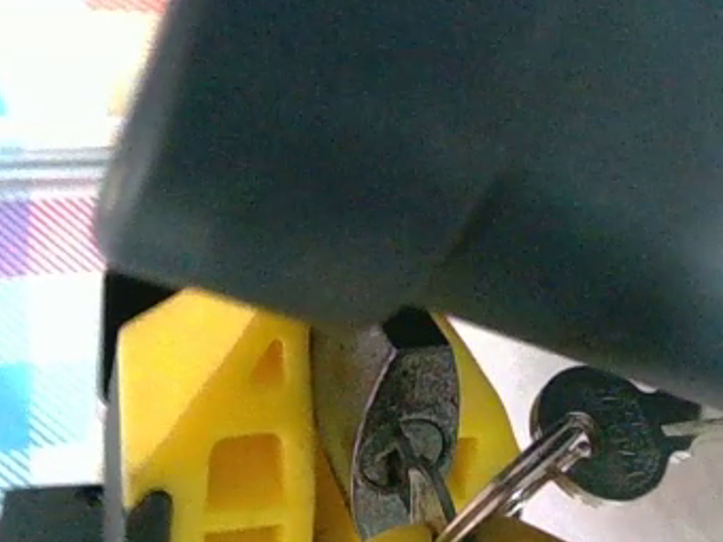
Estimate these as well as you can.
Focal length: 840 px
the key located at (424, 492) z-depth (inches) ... 4.1
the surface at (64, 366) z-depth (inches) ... 34.3
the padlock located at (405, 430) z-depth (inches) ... 4.0
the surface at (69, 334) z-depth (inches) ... 34.7
